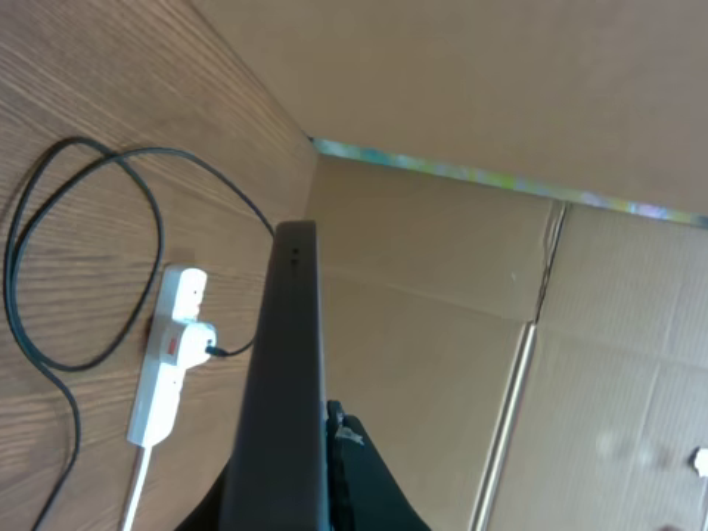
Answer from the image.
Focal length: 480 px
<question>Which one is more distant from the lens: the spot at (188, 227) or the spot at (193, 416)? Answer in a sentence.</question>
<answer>In this photo, of the spot at (188, 227) and the spot at (193, 416), the more distant one is the spot at (193, 416).</answer>
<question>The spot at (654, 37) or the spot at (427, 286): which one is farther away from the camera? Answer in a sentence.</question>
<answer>Comparing how far the spot at (654, 37) and the spot at (427, 286) are from the camera, the farther is the spot at (427, 286).</answer>
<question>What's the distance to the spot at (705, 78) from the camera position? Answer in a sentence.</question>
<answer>The distance between the camera and the spot at (705, 78) comes out to 42.0 cm.</answer>
